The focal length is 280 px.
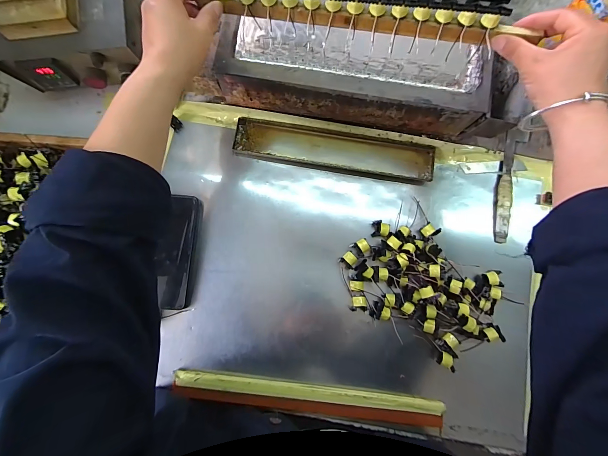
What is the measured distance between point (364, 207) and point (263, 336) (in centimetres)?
23.7

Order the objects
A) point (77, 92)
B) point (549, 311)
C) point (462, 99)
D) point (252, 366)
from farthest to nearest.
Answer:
point (77, 92), point (252, 366), point (462, 99), point (549, 311)

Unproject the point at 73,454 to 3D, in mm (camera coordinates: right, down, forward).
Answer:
(-124, 122, 151)

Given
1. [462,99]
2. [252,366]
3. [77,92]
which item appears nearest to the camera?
[462,99]

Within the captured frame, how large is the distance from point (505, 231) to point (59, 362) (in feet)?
1.673

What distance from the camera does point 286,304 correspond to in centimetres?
40.6

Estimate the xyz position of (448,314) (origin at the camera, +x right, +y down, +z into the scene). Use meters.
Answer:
(0.201, 0.120, 0.391)

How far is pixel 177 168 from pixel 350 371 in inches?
15.33

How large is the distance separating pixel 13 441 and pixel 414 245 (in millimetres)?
402

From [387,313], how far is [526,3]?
0.563 m

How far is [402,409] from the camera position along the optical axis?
373 millimetres

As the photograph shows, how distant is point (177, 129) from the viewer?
435 millimetres

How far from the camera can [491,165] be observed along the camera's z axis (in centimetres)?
43.2

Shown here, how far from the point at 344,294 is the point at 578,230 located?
0.260 m

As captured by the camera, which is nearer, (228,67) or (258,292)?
(228,67)

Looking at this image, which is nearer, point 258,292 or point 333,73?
point 333,73

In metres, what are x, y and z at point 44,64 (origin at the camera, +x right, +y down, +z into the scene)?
(-0.341, -0.215, 0.369)

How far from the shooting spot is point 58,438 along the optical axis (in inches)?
5.94

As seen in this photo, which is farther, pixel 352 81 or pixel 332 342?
pixel 332 342

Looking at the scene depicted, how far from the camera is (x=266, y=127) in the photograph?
0.434m

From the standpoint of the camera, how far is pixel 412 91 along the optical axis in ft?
1.121

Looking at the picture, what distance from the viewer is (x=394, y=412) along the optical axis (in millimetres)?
376

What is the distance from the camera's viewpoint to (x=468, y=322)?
36.9cm
